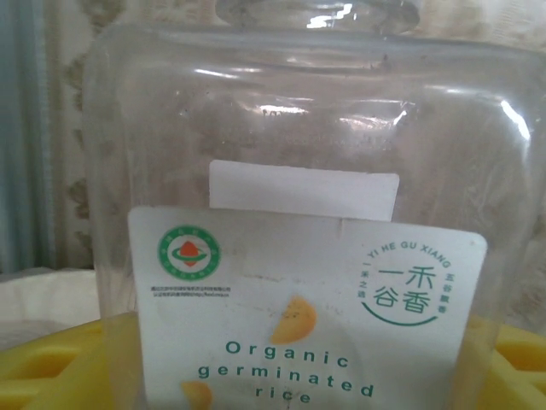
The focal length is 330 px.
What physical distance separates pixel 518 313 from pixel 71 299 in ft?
1.491

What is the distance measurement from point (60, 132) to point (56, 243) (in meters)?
0.158

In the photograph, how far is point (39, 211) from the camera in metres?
0.398

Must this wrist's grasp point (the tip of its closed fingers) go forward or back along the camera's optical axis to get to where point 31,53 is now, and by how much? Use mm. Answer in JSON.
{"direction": "forward", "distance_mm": 219}

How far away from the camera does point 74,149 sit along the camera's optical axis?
0.363 meters

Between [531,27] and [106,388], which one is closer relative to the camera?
[106,388]

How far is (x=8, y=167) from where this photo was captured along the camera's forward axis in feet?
1.148

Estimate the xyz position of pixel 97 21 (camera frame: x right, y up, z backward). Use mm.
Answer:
(-162, 167, -299)

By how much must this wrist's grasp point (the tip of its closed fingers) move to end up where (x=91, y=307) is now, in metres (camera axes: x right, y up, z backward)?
(-0.176, -0.062, -0.217)

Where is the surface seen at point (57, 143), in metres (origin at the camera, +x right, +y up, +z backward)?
(-0.241, 0.069, -0.363)

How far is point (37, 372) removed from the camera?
0.237 feet

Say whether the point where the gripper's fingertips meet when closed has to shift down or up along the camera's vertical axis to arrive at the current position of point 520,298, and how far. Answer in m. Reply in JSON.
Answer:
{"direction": "down", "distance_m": 0.064}

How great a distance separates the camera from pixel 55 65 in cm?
32.4

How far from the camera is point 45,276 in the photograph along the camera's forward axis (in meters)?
0.279

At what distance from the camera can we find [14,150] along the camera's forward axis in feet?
1.132

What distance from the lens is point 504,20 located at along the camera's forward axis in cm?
26.0

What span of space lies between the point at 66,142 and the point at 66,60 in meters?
0.087

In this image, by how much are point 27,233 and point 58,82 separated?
0.193 metres

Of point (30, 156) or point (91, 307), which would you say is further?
point (30, 156)

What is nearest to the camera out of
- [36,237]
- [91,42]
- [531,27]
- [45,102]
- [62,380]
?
[62,380]

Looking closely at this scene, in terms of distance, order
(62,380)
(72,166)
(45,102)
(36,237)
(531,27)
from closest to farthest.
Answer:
(62,380), (531,27), (45,102), (72,166), (36,237)

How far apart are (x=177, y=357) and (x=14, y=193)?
0.428 meters

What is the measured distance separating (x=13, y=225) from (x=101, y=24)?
257mm

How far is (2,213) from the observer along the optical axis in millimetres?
372

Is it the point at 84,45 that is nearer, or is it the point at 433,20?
the point at 433,20

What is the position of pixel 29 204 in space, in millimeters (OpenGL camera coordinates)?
(-289, 1, -385)

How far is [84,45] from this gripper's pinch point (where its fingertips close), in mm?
339
